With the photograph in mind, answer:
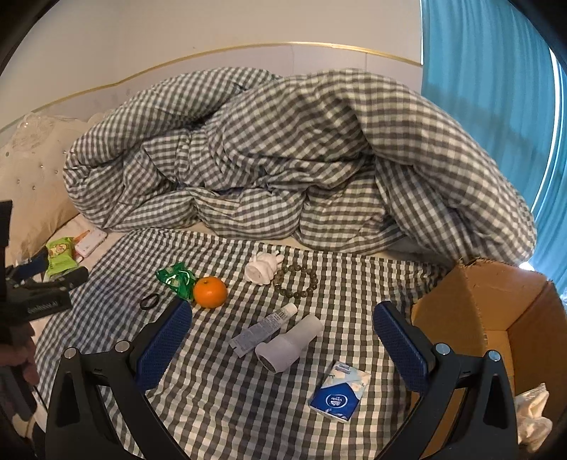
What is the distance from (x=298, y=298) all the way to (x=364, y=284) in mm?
122

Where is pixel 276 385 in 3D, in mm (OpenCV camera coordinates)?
(-9, 192, 237)

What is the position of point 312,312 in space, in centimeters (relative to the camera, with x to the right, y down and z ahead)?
(4.5, 12.0, 33.4)

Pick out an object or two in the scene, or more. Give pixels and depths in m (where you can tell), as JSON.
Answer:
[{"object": "black ring", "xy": [149, 301]}, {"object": "white cylinder", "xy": [289, 343], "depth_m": 0.261}, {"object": "white figurine", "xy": [263, 268], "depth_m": 0.362}, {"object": "blue tissue pack", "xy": [340, 391], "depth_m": 0.210}, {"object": "green wrapper", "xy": [175, 277], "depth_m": 0.353}, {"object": "cardboard box", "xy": [503, 311]}]

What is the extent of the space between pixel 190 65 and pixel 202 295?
137.9cm

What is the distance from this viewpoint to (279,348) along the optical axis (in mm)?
254

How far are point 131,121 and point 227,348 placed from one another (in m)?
0.480

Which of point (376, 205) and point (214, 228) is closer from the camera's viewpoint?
point (376, 205)

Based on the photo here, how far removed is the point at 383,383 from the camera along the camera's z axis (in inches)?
9.03

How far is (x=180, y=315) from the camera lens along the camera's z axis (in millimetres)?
96

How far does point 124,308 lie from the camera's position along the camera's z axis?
1.025ft

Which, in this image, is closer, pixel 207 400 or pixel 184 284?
pixel 207 400

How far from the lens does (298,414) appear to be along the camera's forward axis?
8.11 inches

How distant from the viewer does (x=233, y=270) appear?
0.404m

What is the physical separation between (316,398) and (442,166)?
333mm

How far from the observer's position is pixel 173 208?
46.1 cm

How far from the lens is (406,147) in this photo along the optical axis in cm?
25.8

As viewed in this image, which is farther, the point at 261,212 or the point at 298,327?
the point at 261,212
